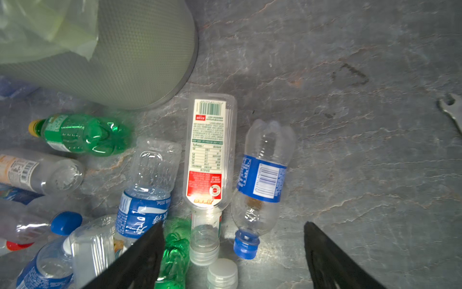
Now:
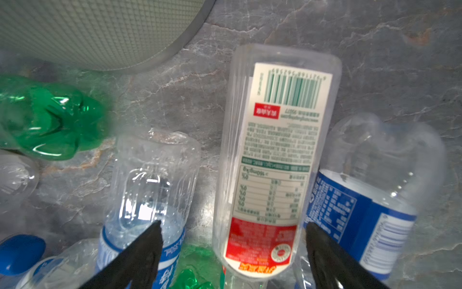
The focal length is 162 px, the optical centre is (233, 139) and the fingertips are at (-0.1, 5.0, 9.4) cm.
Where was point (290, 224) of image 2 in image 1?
[217, 172]
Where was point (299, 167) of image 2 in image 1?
[217, 142]
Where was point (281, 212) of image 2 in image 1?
[212, 165]
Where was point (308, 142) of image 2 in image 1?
[220, 130]
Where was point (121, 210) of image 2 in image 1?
[136, 177]
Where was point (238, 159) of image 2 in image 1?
[191, 140]
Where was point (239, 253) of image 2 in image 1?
[193, 191]
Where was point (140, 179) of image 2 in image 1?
[146, 157]
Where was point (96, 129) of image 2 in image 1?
[123, 142]
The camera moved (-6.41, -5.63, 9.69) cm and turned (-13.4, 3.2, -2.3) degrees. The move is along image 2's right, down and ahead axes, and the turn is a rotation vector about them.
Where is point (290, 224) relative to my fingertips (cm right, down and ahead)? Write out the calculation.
Match in image 1: (217, 172)
Lens distortion: small
Corrected for the turn = (217, 172) rotated by (13.4, -3.2, 2.3) degrees = (208, 133)
Disparity in y = 133 - 224 = -91 px
Pixels from centre = 133 - 139 = -6 px
Depth = (focal length * move down - pixels from centre * move ahead) / disparity = (162 * (-5.63) - (-6) * 9.69) / (-91) = (-912.06 - (-58.14)) / (-91) = -853.92 / (-91) = 9.4 cm
Right of the camera ≈ 3.3 cm
Down from the camera ≈ 4.6 cm
Offset = (right, down, depth) - fingertips = (3.3, 4.6, 9.4) - (-0.1, 5.0, 9.4) = (3.4, -0.4, 0.0) cm
Is that point where the fingertips would close? maybe
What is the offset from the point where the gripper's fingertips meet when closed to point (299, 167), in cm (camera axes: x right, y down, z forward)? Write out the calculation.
Match in image 1: (217, 142)
Lens distortion: small
Corrected for the turn = (217, 142) rotated by (13.4, -3.2, 2.3) degrees = (208, 103)
Disparity in x = 208 - 299 = -91 px
Pixels from centre = 208 - 233 = -25 px
Depth = (focal length * move right - pixels from centre * move ahead) / disparity = (162 * (-6.41) - (-25) * 9.69) / (-91) = (-1038.42 - (-242.25)) / (-91) = -796.17 / (-91) = 8.7 cm
Right of the camera = (x - centre x) * depth / focal length = (299 - 233) * 8.7 / 162 = 3.5 cm
Down from the camera = (y - centre y) * depth / focal length = (167 - 139) * 8.7 / 162 = 1.5 cm
Offset = (right, down, depth) - fingertips = (3.5, 1.5, 8.7) - (-0.1, 5.0, 9.4) = (3.6, -3.5, -0.7) cm
Is that point where the fingertips would close? no
